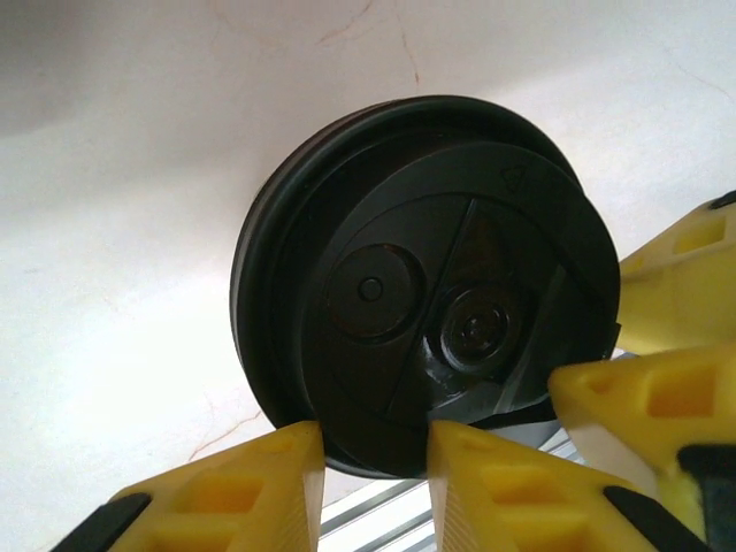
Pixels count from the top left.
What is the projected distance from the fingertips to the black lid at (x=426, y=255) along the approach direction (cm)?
1.2 centimeters
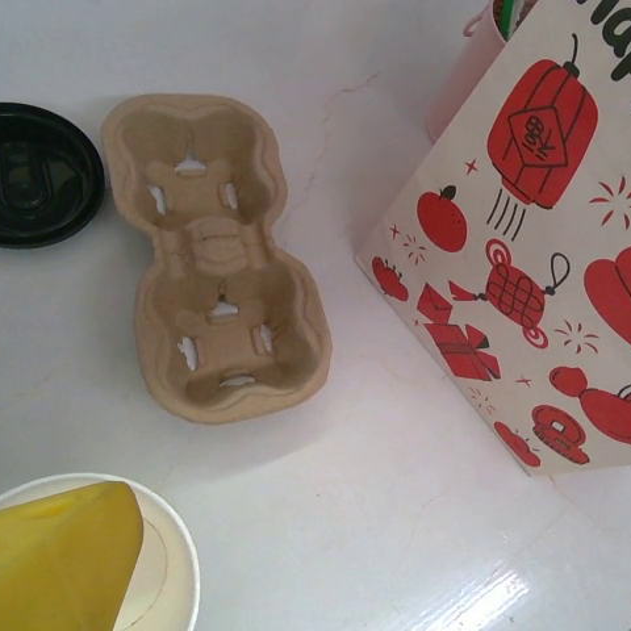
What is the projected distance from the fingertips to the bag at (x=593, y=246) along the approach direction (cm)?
15.3 centimeters
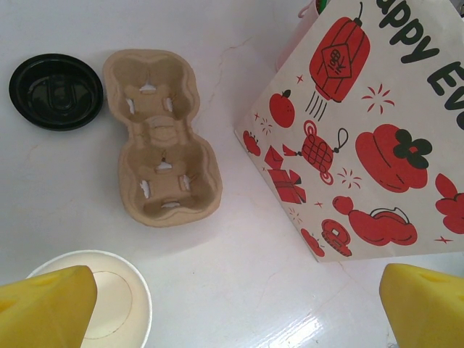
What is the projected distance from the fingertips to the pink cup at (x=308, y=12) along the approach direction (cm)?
36.0 centimeters
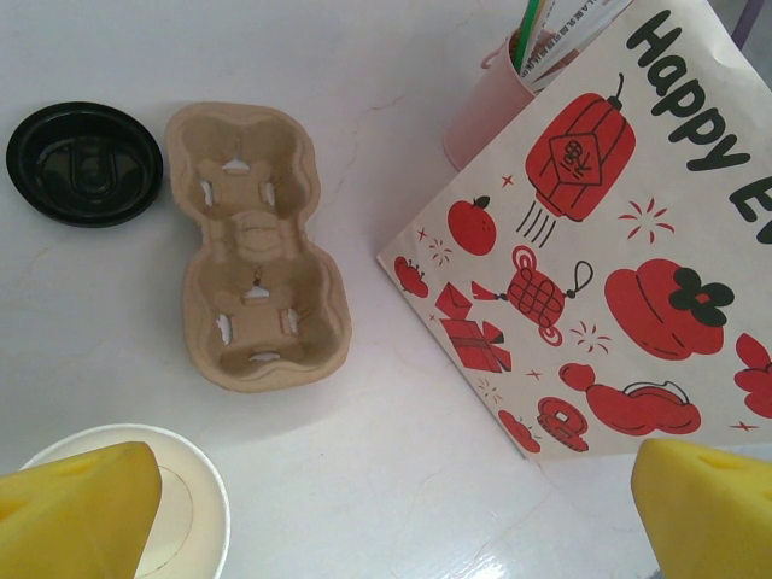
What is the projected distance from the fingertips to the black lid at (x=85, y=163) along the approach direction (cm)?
26.4 centimeters
